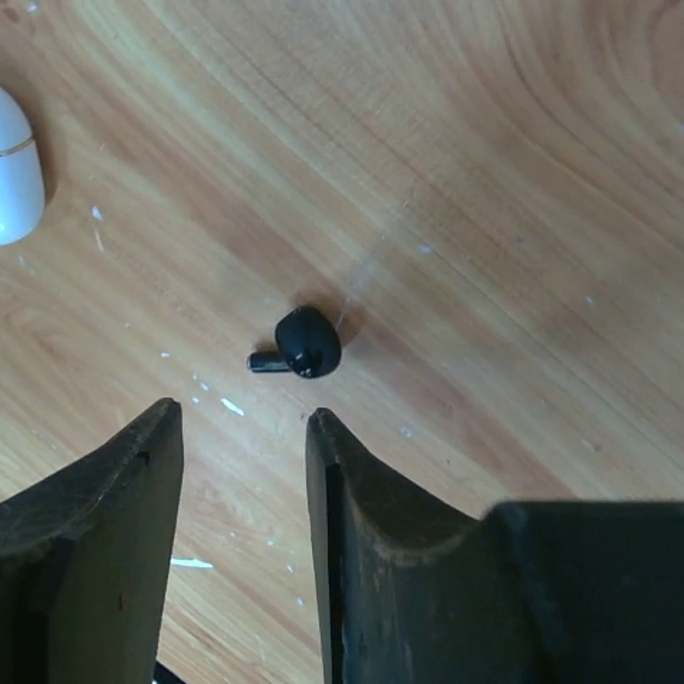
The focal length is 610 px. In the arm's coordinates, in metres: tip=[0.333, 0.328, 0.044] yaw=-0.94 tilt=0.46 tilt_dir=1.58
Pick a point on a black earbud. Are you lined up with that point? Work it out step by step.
Black earbud: at (305, 356)
Spot straight below the gripper: (277, 360)
Error right in the image: about 0.011 m
Error up in the image: about 0.010 m
Image right, in the arm's axes = (cos(yaw), sin(yaw)) = (cos(-0.94), sin(-0.94)) = (0.590, -0.808)
Image up, in the arm's axes = (-sin(yaw), cos(yaw)) = (0.808, 0.590)
Move = error right * image right + error up * image up = 0.011 * (0.590, -0.808) + 0.010 * (0.808, 0.590) = (0.015, -0.003) m
Target = tip + move = (0.333, 0.328) + (0.015, -0.003) = (0.348, 0.325) m
Length of the move = sqrt(0.015^2 + (-0.003)^2) = 0.015 m
Lined up (within 0.02 m)? 0.015 < 0.02, so yes
